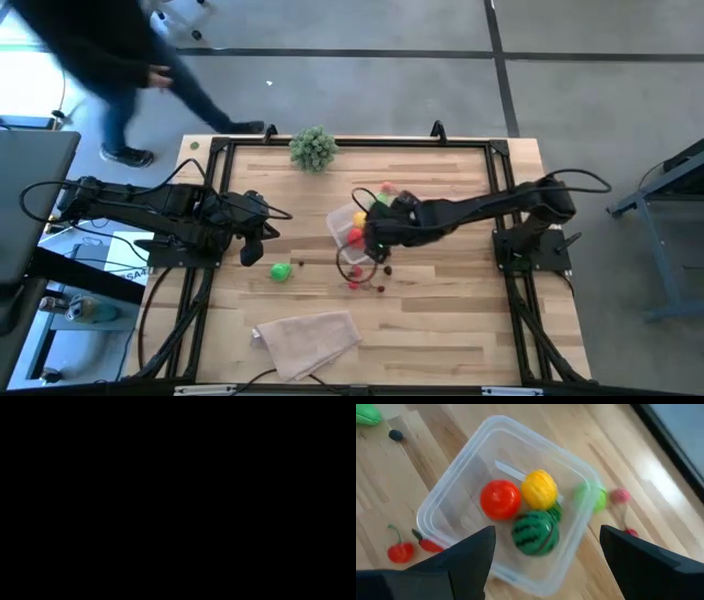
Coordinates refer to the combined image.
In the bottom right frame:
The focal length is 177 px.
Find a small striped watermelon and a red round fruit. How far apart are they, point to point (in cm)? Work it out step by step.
Small striped watermelon: pixel (535, 532), depth ~ 21.1 cm
Red round fruit: pixel (500, 498), depth ~ 22.8 cm
Difference across the image ~ 6.0 cm
Depth difference = 22.8 - 21.1 = 1.7 cm
Total distance = sqrt(difference across the image**2 + depth difference**2) = sqrt(6.0**2 + 1.7**2) = 6.2 cm
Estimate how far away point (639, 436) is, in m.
0.348
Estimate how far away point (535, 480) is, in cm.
23.7
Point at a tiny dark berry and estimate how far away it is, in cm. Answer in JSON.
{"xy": [395, 434], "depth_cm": 24.7}
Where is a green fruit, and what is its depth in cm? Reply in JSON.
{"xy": [366, 415], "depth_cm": 23.6}
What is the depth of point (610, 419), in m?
0.343
